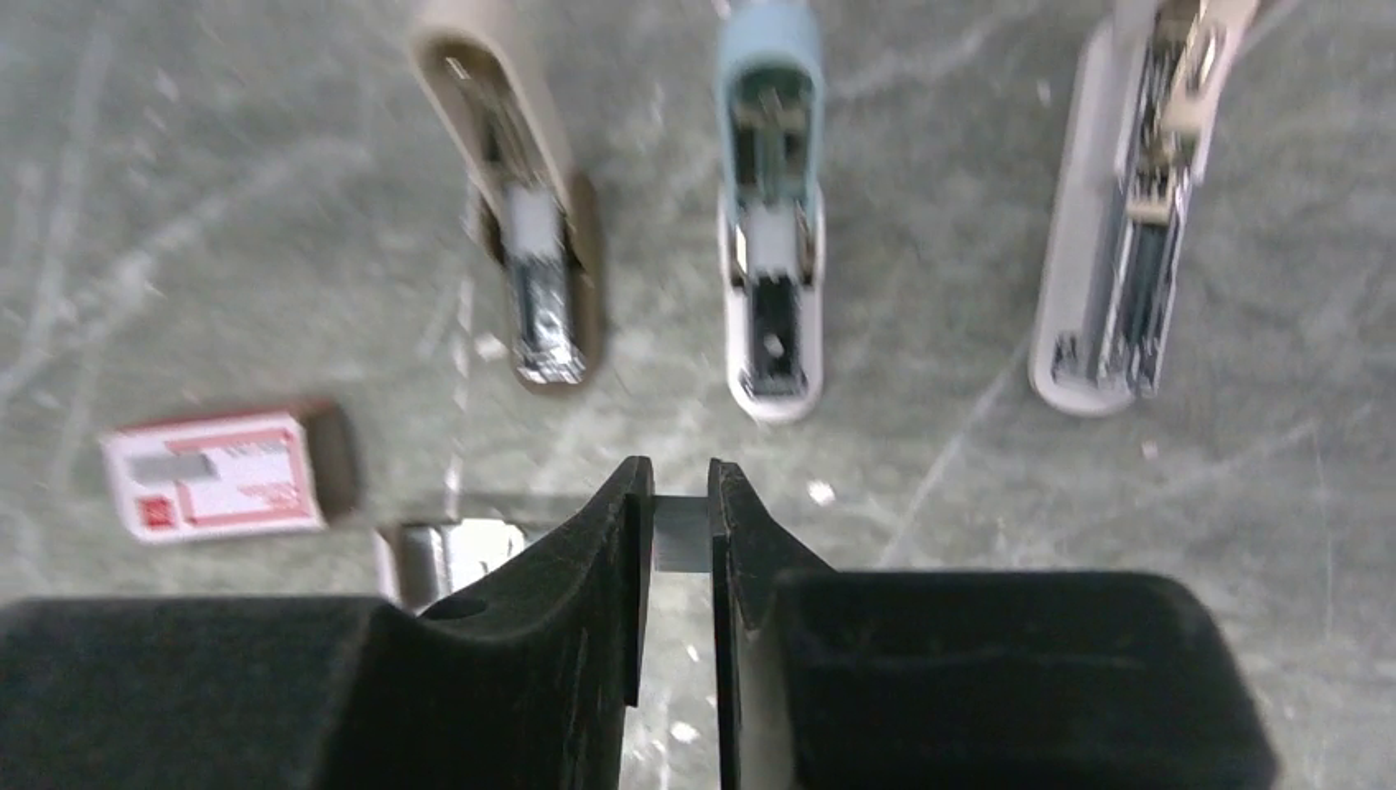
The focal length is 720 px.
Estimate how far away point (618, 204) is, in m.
0.21
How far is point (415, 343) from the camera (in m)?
0.23
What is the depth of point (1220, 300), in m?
0.20
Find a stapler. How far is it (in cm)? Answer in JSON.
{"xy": [767, 89], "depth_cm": 14.5}
